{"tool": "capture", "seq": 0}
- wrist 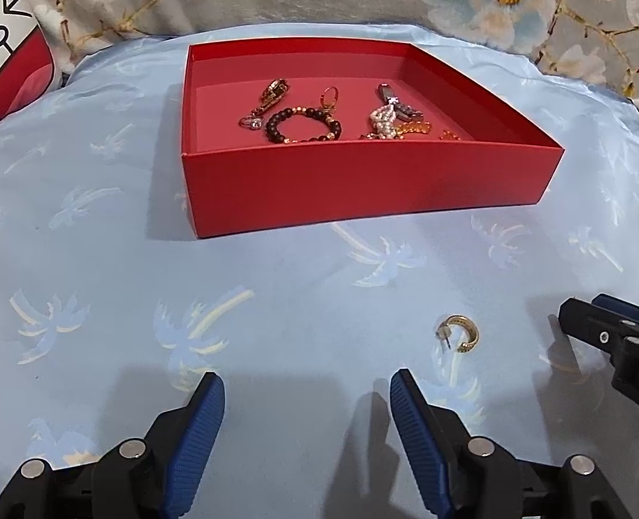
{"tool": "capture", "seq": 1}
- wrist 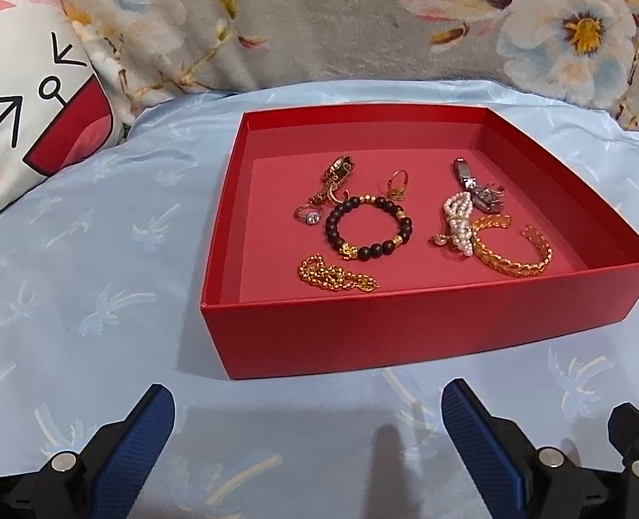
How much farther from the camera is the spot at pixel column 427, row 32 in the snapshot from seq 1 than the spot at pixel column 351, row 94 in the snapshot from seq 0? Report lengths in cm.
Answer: 5.3 centimetres
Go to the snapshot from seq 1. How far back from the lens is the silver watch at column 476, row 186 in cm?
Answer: Around 27.3 centimetres
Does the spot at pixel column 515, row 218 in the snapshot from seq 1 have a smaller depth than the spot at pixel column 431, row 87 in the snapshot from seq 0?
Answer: Yes
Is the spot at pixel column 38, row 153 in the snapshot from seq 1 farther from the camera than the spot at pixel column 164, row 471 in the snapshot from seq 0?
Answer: Yes
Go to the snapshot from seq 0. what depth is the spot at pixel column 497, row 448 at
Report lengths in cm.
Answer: Around 7.1 centimetres
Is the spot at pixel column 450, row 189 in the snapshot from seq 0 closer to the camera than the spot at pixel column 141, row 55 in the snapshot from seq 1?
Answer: Yes
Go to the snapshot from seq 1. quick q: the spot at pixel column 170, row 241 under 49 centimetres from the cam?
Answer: Yes
